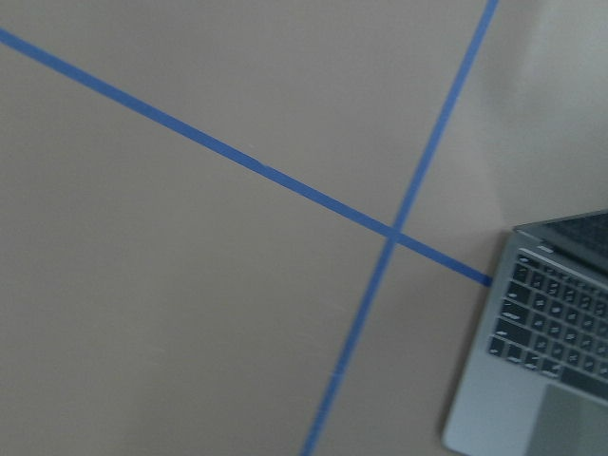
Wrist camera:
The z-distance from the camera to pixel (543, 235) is 40.5 cm.
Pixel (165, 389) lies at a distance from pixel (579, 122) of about 46.3 cm.
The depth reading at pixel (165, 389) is 36.3 cm.
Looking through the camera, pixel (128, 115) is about 36.1 cm away.
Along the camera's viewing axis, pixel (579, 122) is 43.8 cm out.
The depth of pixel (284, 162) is 38.4 cm.
